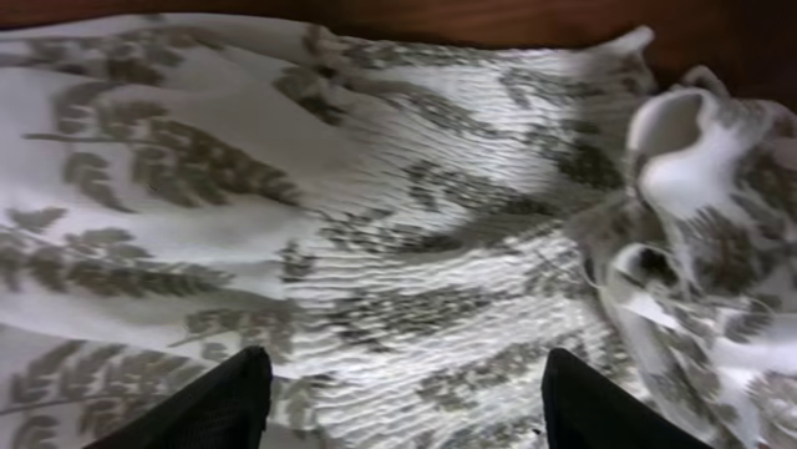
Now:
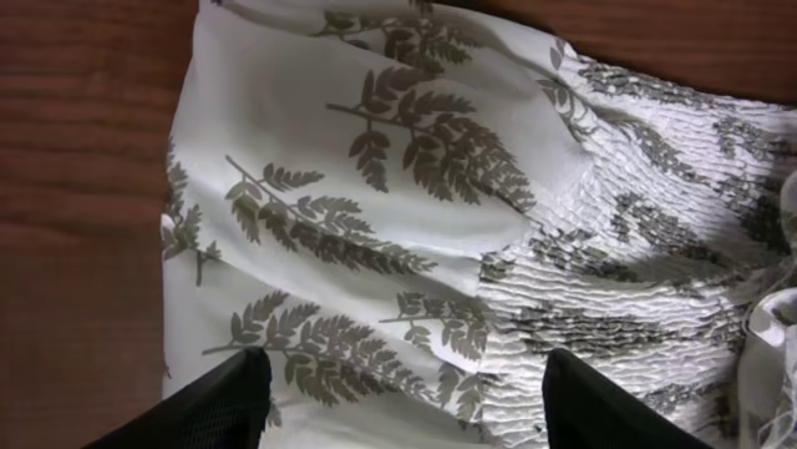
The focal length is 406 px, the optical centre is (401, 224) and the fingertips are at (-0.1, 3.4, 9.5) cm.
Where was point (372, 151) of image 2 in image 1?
[90, 174]
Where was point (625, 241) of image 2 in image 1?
[435, 210]
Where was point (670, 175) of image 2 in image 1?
[468, 136]
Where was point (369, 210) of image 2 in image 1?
[140, 234]
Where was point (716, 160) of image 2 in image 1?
[513, 112]
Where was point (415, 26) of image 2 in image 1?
[135, 40]
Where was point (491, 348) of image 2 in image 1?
[301, 349]
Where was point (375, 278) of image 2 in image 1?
[168, 303]
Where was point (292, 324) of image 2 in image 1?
[91, 370]
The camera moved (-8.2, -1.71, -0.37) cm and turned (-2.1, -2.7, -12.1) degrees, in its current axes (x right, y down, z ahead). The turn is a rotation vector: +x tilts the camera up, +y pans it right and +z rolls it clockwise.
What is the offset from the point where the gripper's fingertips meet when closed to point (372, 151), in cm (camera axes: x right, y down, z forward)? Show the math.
In image 1: (90, 174)
Lens distortion: small
Without the rotation = (90, 174) rotated by (2.1, 2.7, 12.1) degrees = (135, 100)
Disparity in x = 135 - 372 = -237 px
Pixels from centre = 135 - 401 = -266 px
Depth = (focal length × move right - pixels from centre × move ahead) / disparity = (406 × (-8.2) - (-266) × (-0.37)) / (-237) = (-3329.2 - 98.42) / (-237) = -3427.62 / (-237) = 14.5 cm
Right of the camera = (x - centre x) × depth / focal length = (372 - 401) × 14.5 / 406 = -1.0 cm
Down from the camera = (y - centre y) × depth / focal length = (151 - 224) × 14.5 / 406 = -2.6 cm
From the fingertips = (right, down, depth) - fingertips = (-1.0, -2.6, 14.5) - (-0.1, 3.4, 9.5) = (-0.9, -6.0, 5.0) cm
Between the fingers? no
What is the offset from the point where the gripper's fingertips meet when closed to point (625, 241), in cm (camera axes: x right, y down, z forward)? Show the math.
In image 1: (435, 210)
Lens distortion: small
Without the rotation = (435, 210) rotated by (2.1, 2.7, 12.1) degrees = (458, 205)
Disparity in x = 458 - 625 = -167 px
Pixels from centre = 458 - 401 = 57 px
Depth = (focal length × move right - pixels from centre × move ahead) / disparity = (406 × (-8.2) - 57 × (-0.37)) / (-167) = (-3329.2 - (-21.09)) / (-167) = -3308.11 / (-167) = 19.8 cm
Right of the camera = (x - centre x) × depth / focal length = (625 - 401) × 19.8 / 406 = 10.9 cm
Down from the camera = (y - centre y) × depth / focal length = (241 - 224) × 19.8 / 406 = 0.8 cm
From the fingertips = (right, down, depth) - fingertips = (10.9, 0.8, 19.8) - (-0.1, 3.4, 9.5) = (11.0, -2.6, 10.3) cm
Between the fingers? no
